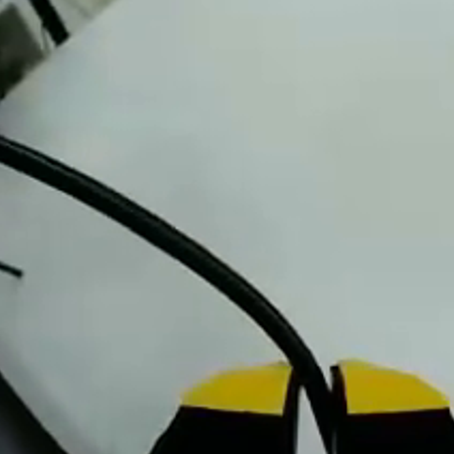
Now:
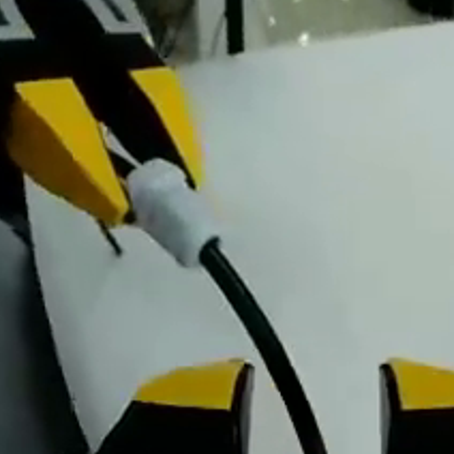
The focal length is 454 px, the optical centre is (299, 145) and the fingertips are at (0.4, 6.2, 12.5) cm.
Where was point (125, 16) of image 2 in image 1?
out of view
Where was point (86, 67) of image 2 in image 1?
out of view
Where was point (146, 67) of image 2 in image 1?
out of view
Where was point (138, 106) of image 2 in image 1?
out of view
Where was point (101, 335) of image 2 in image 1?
[38, 350]
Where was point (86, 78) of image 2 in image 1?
out of view
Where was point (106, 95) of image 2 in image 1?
out of view
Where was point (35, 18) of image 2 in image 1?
out of view
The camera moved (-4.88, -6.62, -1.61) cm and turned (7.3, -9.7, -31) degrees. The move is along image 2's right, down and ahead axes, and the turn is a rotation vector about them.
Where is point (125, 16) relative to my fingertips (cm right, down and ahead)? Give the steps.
Same point in image 1: out of view, so can't triangulate
Depth ≈ 17.1 cm
Right of the camera ≈ -7.1 cm
Down from the camera ≈ -5.3 cm
From the fingertips = (right, down, depth) − fingertips = (-7.1, -5.3, 17.1) − (0.4, 6.2, 12.5) = (-7.5, -11.5, 4.6) cm
Between the fingers? no
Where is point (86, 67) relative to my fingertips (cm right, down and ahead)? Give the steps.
Same point in image 1: out of view, so can't triangulate
Depth ≈ 15.4 cm
Right of the camera ≈ -7.9 cm
Down from the camera ≈ -2.9 cm
From the fingertips = (right, down, depth) − fingertips = (-7.9, -2.9, 15.4) − (0.4, 6.2, 12.5) = (-8.3, -9.1, 2.9) cm
Between the fingers? no
